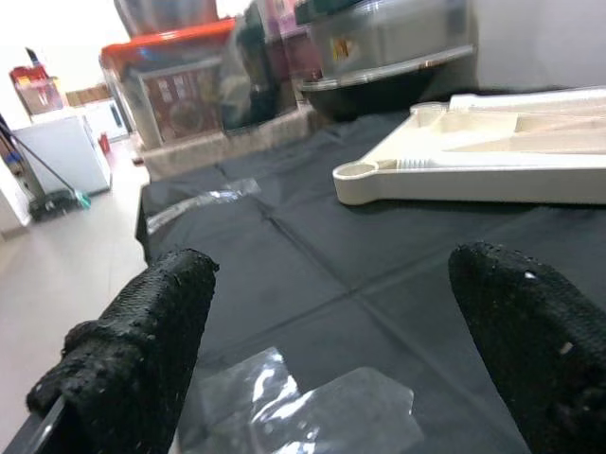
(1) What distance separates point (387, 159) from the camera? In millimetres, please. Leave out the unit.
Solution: 481
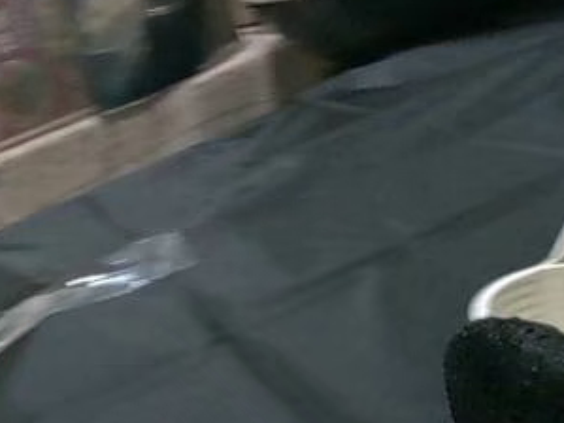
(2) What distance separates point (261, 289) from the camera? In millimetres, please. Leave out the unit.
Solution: 429
